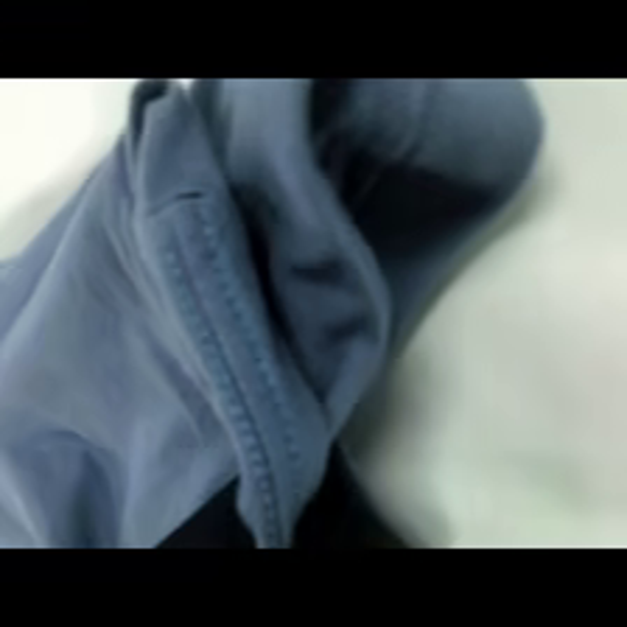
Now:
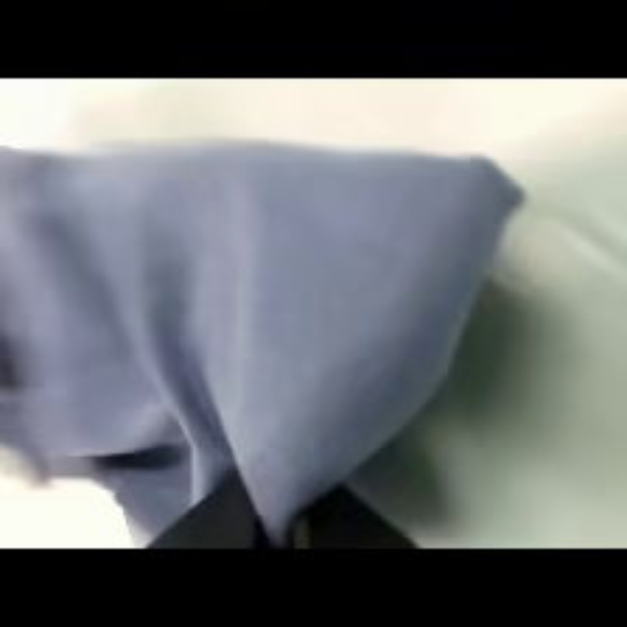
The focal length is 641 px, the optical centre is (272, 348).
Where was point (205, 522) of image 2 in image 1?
on the gripper
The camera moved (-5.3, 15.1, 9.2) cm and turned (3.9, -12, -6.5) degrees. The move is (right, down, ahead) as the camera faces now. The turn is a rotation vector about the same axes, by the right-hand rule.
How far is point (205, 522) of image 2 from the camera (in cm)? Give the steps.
Same point in image 1: it moves with the camera, so can't triangulate
Depth by eye ≈ 14.3 cm
